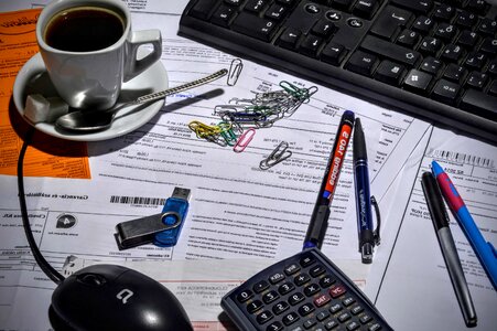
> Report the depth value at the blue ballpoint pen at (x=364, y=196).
73 cm
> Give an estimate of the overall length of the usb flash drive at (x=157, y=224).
6 cm
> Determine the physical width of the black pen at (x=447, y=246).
1 cm
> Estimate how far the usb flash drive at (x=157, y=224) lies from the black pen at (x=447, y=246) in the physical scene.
21 cm
